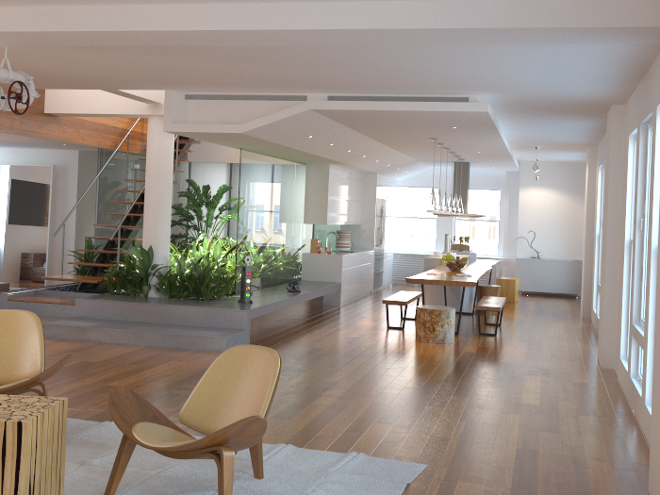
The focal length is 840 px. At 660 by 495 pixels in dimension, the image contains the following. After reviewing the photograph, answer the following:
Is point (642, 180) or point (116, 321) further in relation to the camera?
point (116, 321)

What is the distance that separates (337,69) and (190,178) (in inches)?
265

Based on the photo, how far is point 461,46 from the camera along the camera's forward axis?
591 centimetres

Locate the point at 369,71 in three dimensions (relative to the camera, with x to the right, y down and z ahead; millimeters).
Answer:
(336, -1514, 7110)

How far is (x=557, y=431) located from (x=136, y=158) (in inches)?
354

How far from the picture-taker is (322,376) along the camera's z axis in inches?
299

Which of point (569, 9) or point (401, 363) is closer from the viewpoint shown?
point (569, 9)

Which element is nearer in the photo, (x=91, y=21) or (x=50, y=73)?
(x=91, y=21)

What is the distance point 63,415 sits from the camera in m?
4.13

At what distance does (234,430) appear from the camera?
3.86 meters

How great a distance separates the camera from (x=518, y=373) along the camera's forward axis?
8076mm

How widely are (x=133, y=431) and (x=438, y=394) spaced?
346cm

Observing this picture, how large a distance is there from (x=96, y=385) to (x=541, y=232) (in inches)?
472

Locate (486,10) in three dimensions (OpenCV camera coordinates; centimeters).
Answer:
(94, -142, 494)

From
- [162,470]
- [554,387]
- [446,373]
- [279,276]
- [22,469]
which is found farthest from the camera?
[279,276]

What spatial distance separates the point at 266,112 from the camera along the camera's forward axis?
874 centimetres

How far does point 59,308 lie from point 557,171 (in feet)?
35.3

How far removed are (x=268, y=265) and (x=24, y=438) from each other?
835cm

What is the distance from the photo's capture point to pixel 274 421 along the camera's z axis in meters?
5.92

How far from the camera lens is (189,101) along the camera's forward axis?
896 centimetres

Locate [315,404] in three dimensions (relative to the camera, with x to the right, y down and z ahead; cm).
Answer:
(-11, 120, 651)

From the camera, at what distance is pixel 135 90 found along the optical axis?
30.9ft

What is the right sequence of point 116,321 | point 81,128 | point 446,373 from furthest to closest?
point 81,128, point 116,321, point 446,373
